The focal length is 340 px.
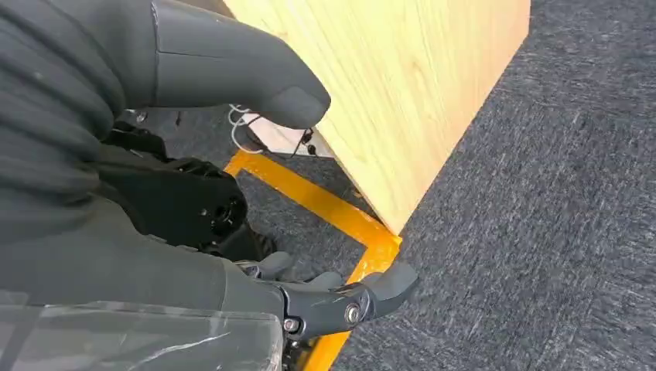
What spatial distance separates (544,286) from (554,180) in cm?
19.9

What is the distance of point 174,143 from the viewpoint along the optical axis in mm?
1170

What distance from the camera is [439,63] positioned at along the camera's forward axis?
0.541m

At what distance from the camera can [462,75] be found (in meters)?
0.616

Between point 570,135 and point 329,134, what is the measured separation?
1.677 ft

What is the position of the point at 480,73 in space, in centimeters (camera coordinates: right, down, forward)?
(30.2, -22.9, 66.3)

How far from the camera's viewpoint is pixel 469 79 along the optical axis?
0.639 m

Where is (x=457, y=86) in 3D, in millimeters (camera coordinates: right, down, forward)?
(238, -188, 615)

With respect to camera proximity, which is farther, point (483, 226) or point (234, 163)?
point (234, 163)

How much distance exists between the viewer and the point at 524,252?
0.572 metres

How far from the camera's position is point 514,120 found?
27.37 inches

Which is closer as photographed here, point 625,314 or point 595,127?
point 625,314

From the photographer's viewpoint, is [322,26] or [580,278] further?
[580,278]

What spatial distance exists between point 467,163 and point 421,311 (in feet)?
1.026

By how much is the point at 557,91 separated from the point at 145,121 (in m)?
1.376

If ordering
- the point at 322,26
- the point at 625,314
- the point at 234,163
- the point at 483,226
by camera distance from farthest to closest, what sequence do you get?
the point at 234,163 → the point at 483,226 → the point at 625,314 → the point at 322,26

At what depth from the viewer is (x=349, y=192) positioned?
0.785m

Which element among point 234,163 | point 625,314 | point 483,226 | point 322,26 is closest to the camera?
point 322,26

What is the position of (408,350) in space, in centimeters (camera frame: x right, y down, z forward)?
(13.6, 27.9, 56.9)

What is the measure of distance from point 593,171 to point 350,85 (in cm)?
48.9

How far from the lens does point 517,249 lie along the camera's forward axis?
57.9 cm

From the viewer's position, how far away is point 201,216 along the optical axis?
34.7 cm

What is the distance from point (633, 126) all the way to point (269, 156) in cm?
79.9
